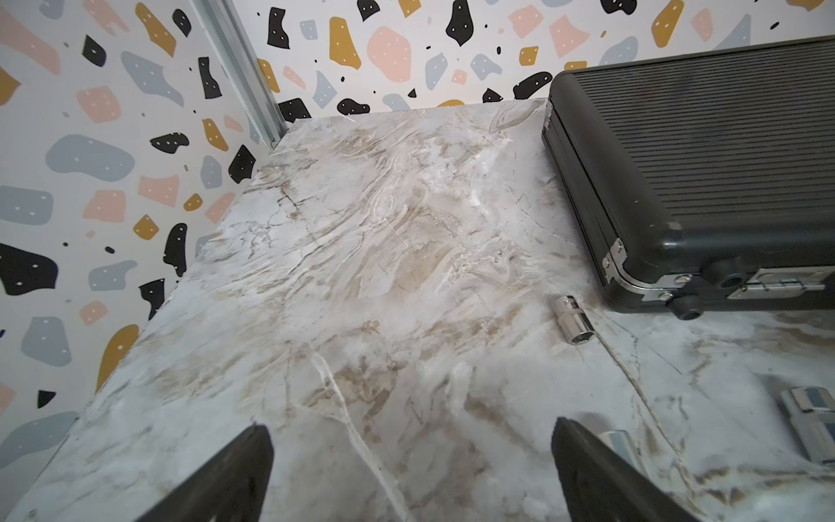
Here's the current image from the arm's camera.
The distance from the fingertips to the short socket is 5 inches.
